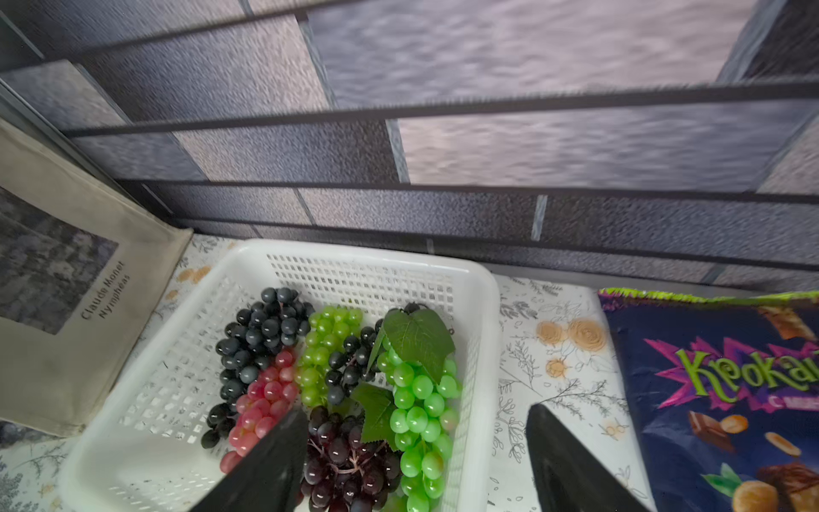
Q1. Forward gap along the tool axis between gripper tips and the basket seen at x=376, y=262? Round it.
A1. Approx. 0.22 meters

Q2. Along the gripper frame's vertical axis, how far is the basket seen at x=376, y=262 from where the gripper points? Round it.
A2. 0.06 meters down

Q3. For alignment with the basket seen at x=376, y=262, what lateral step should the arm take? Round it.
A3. 0.04 meters to the left

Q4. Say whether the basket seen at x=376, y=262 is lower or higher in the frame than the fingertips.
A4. Higher

